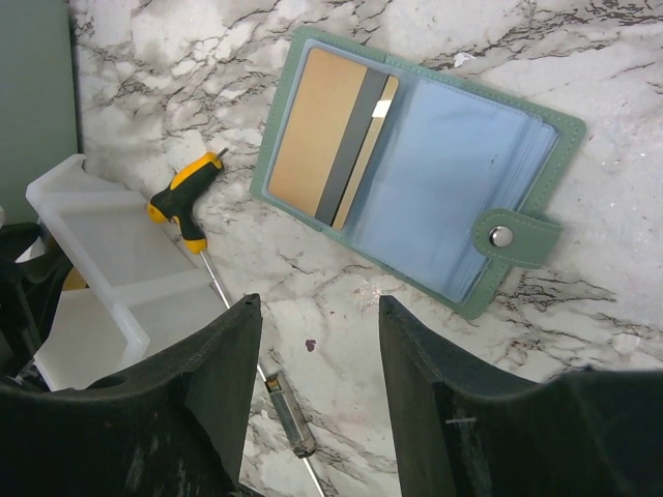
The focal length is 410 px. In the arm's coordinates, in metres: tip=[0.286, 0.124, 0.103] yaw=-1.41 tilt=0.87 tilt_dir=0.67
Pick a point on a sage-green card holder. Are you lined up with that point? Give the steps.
Sage-green card holder: at (427, 170)
Where the gripper would land, going straight down: (399, 269)
Error right in the picture: about 0.015 m
Error up in the picture: about 0.051 m
Picture right, in the arm's axes = (cos(yaw), sin(yaw)) = (cos(-1.41), sin(-1.41)) = (0.160, -0.987)
Picture up, in the arm's axes = (-sin(yaw), cos(yaw)) = (0.987, 0.160)
Move = error right * picture right + error up * picture up = 0.015 * (0.160, -0.987) + 0.051 * (0.987, 0.160) = (0.053, -0.007) m
New position = tip + move = (0.286, 0.124) + (0.053, -0.007) = (0.339, 0.117) m
Distance to move = sqrt(0.053^2 + (-0.007)^2) = 0.053 m
Lined up (within 0.02 m)? 0.053 >= 0.02, so no
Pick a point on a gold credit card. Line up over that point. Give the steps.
Gold credit card: at (344, 97)
Where the gripper would land, going straight down: (399, 269)
Error right in the picture: about -0.029 m
Error up in the picture: about 0.091 m
Picture right, in the arm's axes = (cos(yaw), sin(yaw)) = (cos(-1.41), sin(-1.41)) = (0.160, -0.987)
Picture up, in the arm's axes = (-sin(yaw), cos(yaw)) = (0.987, 0.160)
Move = error right * picture right + error up * picture up = -0.029 * (0.160, -0.987) + 0.091 * (0.987, 0.160) = (0.085, 0.043) m
New position = tip + move = (0.286, 0.124) + (0.085, 0.043) = (0.371, 0.167) m
Distance to move = sqrt(0.085^2 + 0.043^2) = 0.095 m
Lined up before moving (within 0.02 m)? 0.095 >= 0.02, so no
